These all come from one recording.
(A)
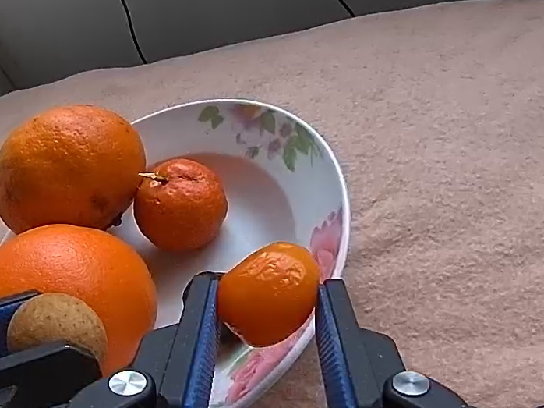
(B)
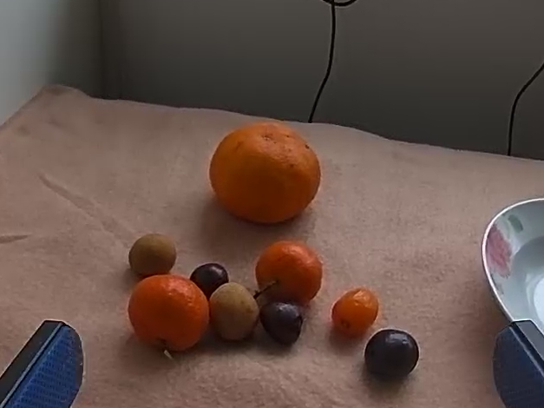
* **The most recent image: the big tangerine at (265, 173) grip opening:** 7.0 centimeters
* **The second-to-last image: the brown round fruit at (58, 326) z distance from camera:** 10.2 centimeters
